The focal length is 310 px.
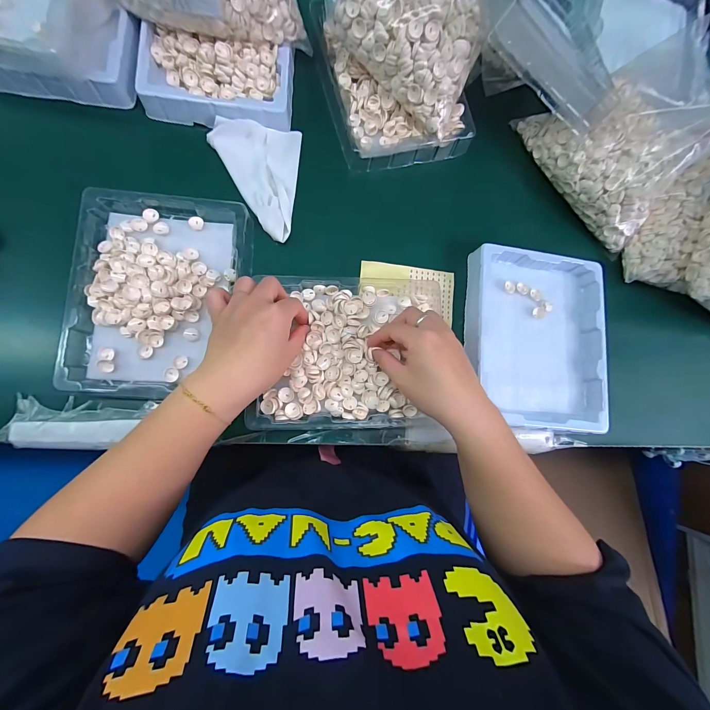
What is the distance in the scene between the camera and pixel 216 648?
159 mm

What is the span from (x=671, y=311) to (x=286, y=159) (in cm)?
59.9

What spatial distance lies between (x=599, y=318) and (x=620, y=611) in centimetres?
30.7

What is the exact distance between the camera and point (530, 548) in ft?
0.883

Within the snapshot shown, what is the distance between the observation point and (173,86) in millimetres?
368

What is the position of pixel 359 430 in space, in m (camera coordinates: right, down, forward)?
(0.006, 0.089, 0.363)

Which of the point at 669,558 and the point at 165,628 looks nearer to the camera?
the point at 165,628

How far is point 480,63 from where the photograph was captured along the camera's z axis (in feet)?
1.445

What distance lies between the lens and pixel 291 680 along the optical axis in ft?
0.500

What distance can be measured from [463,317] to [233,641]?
14.63 inches

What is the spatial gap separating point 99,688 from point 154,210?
1.289 ft

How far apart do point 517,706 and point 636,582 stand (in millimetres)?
995

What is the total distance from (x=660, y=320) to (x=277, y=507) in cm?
59.6

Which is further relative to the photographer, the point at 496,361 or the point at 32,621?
the point at 496,361

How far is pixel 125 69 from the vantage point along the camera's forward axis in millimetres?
357

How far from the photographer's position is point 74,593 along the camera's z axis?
0.662 ft

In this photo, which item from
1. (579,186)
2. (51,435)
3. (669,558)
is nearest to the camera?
(51,435)

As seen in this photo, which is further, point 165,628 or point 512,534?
point 512,534

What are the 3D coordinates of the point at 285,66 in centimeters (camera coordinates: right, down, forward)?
(-8.7, -35.8, 38.3)

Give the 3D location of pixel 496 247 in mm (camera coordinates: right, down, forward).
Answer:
(177, -134, 385)

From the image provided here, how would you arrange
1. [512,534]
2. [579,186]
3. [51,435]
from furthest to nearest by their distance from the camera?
[579,186], [51,435], [512,534]

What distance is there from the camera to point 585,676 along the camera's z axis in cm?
17.9

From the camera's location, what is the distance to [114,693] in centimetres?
14.6
